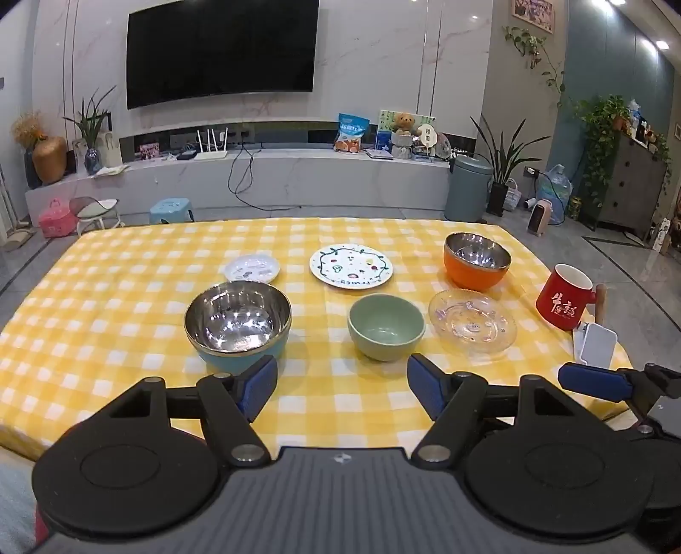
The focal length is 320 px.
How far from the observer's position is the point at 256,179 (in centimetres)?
177.1

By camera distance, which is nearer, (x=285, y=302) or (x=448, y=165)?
(x=285, y=302)

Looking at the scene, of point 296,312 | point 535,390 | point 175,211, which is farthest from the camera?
point 175,211

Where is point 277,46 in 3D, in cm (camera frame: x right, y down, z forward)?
(-38.3, -139.8, 145.0)

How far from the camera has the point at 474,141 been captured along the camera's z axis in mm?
2008

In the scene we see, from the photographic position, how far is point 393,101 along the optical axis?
1.815 m

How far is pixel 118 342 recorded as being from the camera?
379mm

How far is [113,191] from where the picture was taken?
1629 mm

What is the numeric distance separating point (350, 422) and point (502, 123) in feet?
7.766

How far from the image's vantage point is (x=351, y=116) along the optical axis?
1836 millimetres

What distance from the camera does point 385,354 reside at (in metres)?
0.375

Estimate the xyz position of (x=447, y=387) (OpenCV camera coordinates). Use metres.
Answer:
(0.034, 0.033, 0.096)

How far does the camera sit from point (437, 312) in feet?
1.576

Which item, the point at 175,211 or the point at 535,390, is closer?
the point at 535,390

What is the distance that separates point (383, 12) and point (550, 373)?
2.135 m

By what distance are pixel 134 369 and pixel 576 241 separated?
2.604 meters

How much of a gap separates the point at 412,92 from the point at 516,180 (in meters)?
1.106

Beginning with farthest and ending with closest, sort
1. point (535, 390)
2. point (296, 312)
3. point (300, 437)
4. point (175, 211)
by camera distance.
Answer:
point (175, 211) > point (296, 312) > point (300, 437) > point (535, 390)

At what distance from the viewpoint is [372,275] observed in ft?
1.834

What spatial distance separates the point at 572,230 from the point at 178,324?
2743mm

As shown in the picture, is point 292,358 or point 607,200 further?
point 607,200

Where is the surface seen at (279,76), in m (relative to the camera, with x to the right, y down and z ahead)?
(-0.375, -1.235, 1.568)

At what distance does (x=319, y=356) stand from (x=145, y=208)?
1909 mm
